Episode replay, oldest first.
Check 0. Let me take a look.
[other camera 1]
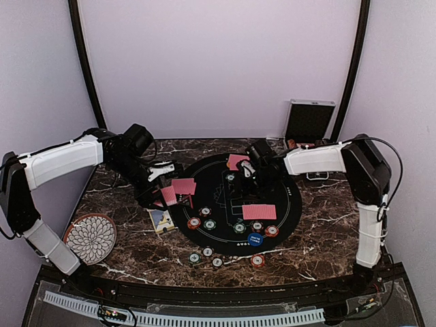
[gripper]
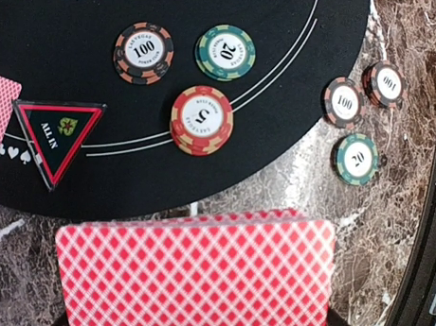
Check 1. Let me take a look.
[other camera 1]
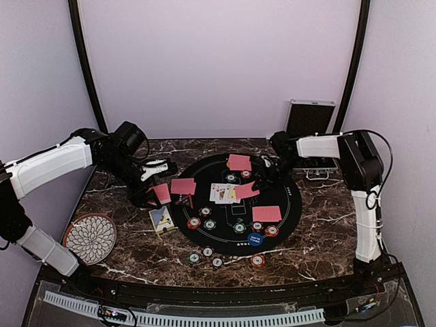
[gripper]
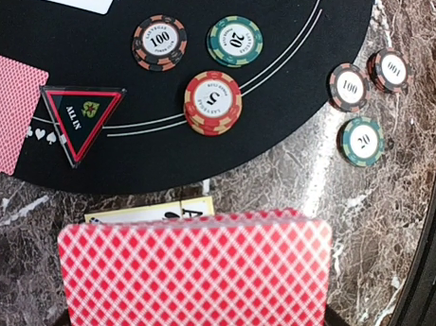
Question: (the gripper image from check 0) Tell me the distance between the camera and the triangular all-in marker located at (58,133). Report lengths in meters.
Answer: 0.199 m

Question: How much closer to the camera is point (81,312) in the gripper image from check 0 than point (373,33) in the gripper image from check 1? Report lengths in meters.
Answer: 0.184 m

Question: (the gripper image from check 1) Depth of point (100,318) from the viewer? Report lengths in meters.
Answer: 0.068 m

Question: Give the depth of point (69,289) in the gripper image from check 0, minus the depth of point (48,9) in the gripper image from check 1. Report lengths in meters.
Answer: -0.157 m

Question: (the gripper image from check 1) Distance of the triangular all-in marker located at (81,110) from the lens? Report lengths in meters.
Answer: 0.223 m

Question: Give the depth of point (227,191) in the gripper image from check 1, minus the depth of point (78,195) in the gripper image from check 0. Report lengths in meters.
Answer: 0.035 m

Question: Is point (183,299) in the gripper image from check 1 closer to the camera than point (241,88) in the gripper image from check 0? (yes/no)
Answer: yes

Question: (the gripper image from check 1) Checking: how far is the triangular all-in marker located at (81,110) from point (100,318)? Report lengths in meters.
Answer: 0.187 m

